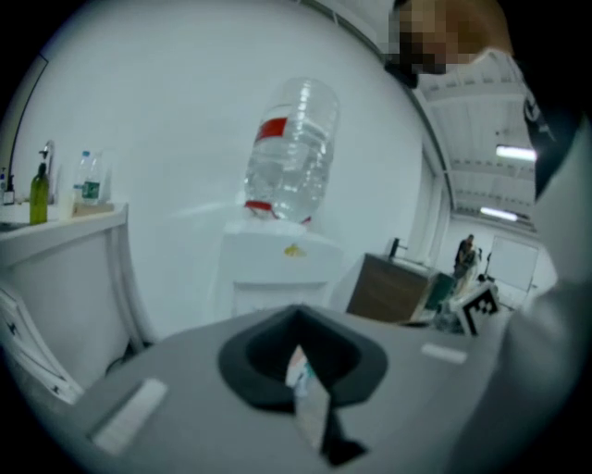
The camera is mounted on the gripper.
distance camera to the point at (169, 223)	373 mm
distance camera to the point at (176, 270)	408 mm
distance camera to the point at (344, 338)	60 mm
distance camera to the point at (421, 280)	627 mm
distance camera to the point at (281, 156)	294 mm
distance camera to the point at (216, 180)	422 mm
